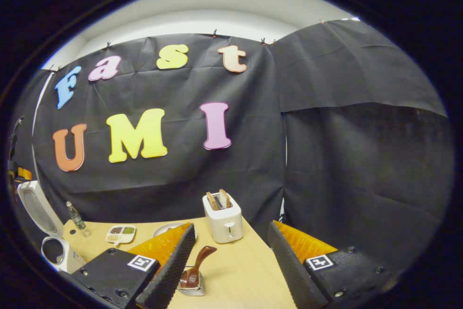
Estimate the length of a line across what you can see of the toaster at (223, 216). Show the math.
Actual span ~ 12.4 cm
Opposite edges: (207, 220), (241, 213)
Span in pixels = sqrt((241 - 207)**2 + (220 - 213)**2) = 35 px
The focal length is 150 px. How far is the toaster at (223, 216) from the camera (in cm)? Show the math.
Depth = focal length * actual span / span in pixels = 150 * 12.4 / 35 = 53.1 cm
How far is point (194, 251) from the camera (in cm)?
47.6
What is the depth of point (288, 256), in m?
0.082
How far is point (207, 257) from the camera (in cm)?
44.3
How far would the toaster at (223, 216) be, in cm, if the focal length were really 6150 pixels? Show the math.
Depth = focal length * actual span / span in pixels = 6150 * 12.4 / 35 = 2178.9 cm
